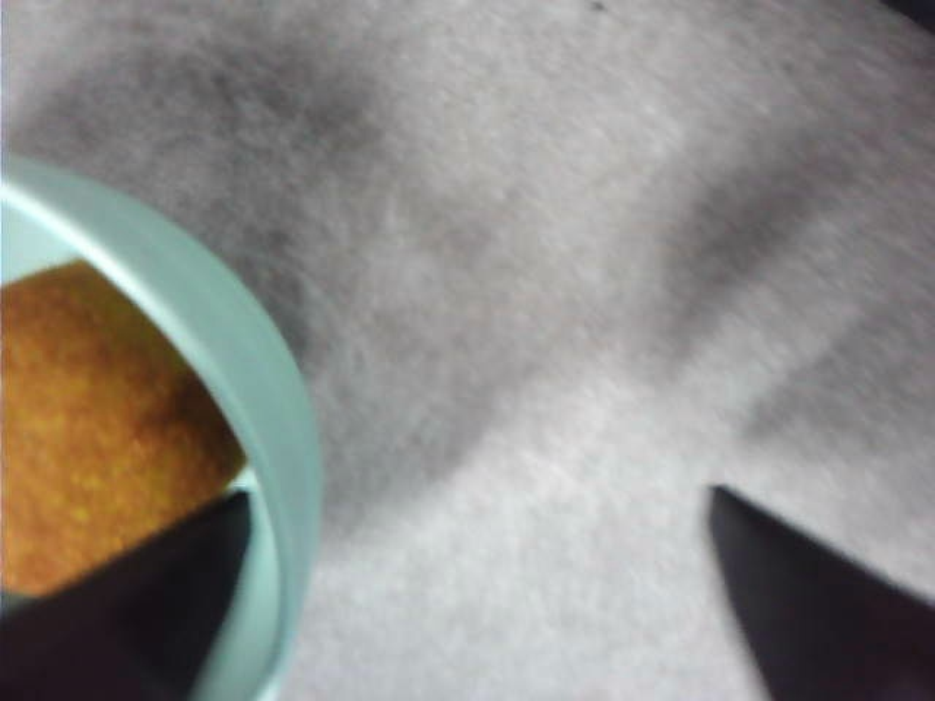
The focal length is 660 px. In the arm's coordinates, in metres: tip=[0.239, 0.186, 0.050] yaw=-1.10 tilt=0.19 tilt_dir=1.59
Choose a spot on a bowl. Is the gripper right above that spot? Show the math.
Bowl: pixel (63, 218)
Going straight down, the gripper lands at: (503, 448)
Offset right in the image ≈ -0.048 m
Offset up in the image ≈ 0.055 m
Image right, in the arm's axes = (cos(yaw), sin(yaw)) = (cos(-1.10), sin(-1.10)) = (0.454, -0.891)
Image up, in the arm's axes = (-sin(yaw), cos(yaw)) = (0.891, 0.454)
Move = offset right × image right + offset up × image up = -0.048 × (0.454, -0.891) + 0.055 × (0.891, 0.454) = (0.027, 0.068) m
Target = tip + move = (0.239, 0.186) + (0.027, 0.068) = (0.266, 0.254) m
Length of the move = √(0.027² + 0.068²) = 0.073 m
Lined up (within 0.02 m)? 0.073 ≥ 0.02, so no
